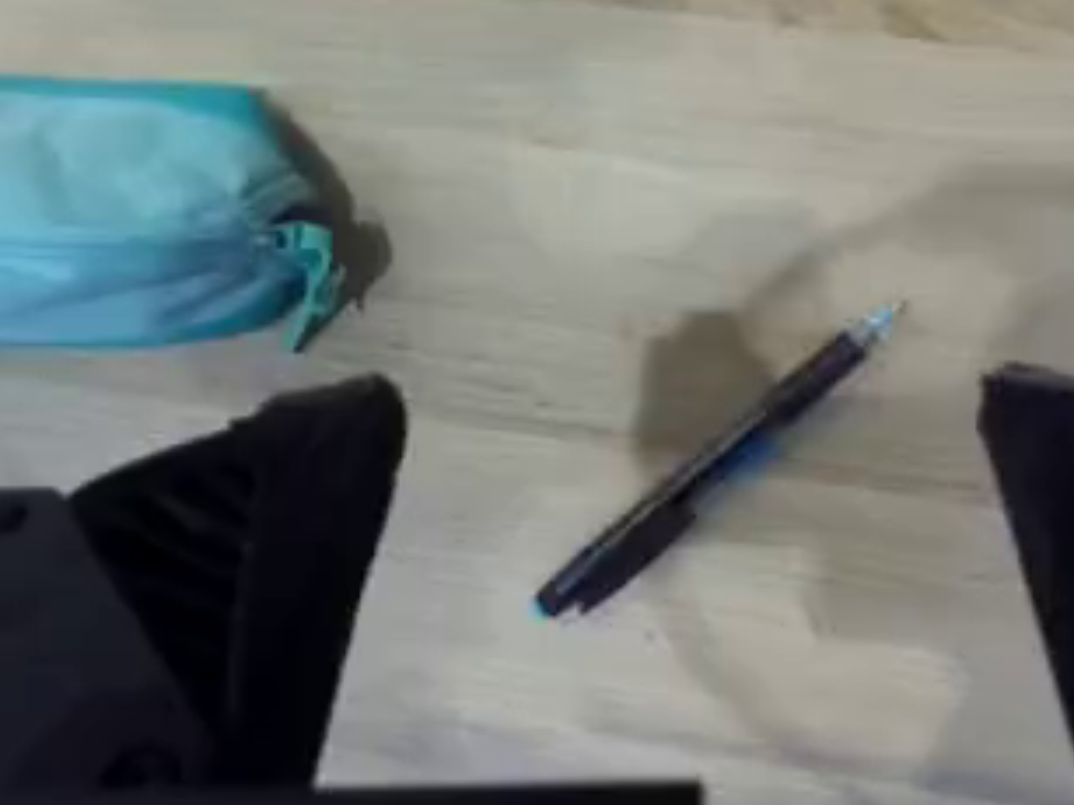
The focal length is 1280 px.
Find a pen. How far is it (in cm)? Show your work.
Location: (648, 526)
Endpoints: (549, 615), (904, 304)
Size in pixels = √((904 − 549)² + (615 − 304)²) = 472 px
Physical size ≈ 14.5 cm
Depth = focal length × physical size / size in pixels = 1280 × 14.5 / 472 = 39.3 cm
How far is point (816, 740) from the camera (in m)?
0.394
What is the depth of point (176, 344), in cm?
39.5
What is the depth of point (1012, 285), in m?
0.385
